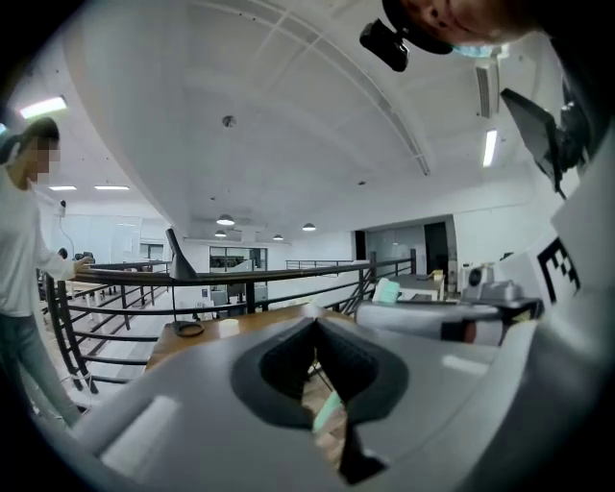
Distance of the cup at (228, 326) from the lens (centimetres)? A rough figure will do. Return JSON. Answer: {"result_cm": 51}
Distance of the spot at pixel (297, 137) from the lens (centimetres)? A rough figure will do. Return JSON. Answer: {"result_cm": 255}
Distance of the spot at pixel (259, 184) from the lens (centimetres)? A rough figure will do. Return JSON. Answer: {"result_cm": 413}
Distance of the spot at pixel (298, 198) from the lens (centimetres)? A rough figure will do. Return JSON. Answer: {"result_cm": 530}
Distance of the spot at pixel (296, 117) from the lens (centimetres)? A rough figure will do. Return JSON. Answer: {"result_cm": 205}
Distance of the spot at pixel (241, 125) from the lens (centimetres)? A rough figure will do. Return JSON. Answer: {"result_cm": 205}
